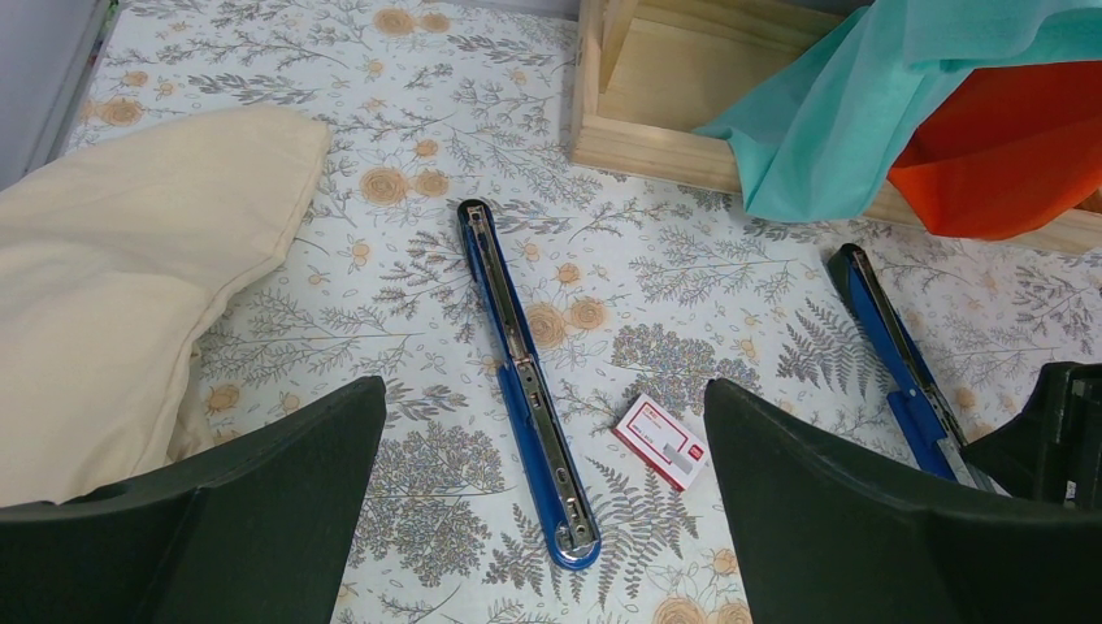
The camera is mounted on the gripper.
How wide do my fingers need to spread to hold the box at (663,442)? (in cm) 4.0
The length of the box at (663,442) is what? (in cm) 6.7
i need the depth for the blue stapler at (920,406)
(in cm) 45.8
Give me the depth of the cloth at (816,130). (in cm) 44.8
